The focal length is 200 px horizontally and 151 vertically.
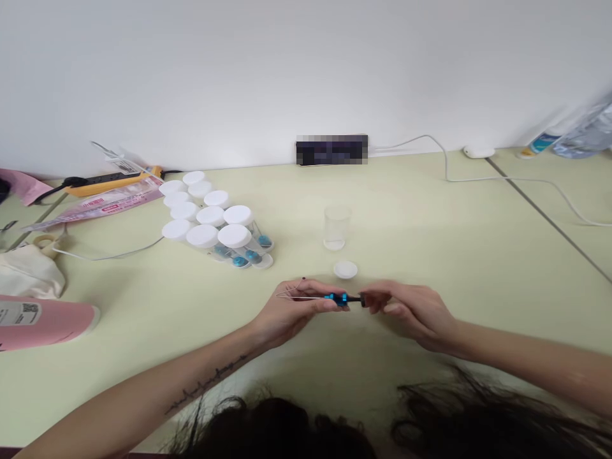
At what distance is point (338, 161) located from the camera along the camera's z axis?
43.7cm

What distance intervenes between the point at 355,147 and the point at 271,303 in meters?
0.432

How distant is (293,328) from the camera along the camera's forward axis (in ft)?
0.810

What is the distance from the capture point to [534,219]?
348mm

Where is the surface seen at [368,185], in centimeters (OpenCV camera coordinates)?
(12.7, -12.1, 41.8)

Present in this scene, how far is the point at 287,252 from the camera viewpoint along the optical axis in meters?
0.349

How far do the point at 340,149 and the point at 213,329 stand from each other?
49.5cm

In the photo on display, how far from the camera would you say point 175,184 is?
11.01 inches

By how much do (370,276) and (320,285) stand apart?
0.335ft

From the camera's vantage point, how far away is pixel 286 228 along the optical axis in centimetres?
37.5

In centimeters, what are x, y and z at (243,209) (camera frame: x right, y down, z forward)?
(-7.7, -3.2, 24.2)

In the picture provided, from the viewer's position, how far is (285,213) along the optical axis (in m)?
0.395

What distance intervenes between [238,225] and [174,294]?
0.215 meters

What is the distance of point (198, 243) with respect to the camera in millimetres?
217

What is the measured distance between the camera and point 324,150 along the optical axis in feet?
1.414

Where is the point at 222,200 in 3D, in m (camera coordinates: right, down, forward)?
(-0.109, -0.051, 0.258)
